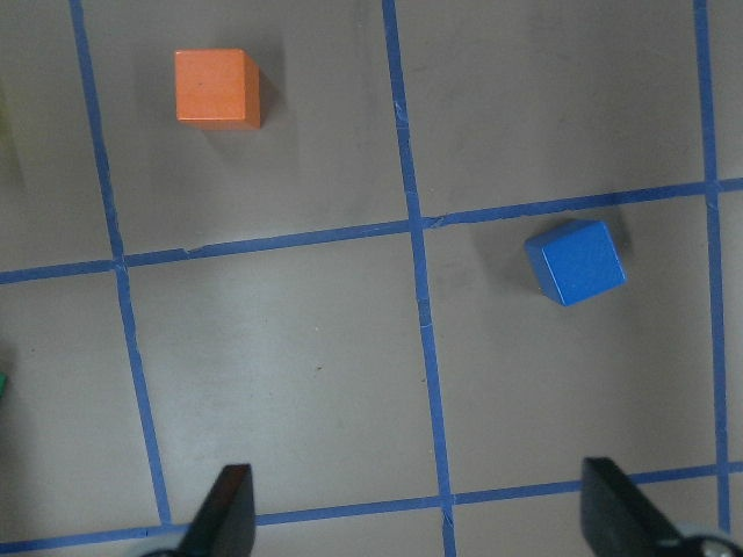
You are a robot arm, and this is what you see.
* **required end effector move to reach the blue block at (576, 263):** 133 mm to the right, then 43 mm up, then 235 mm forward.
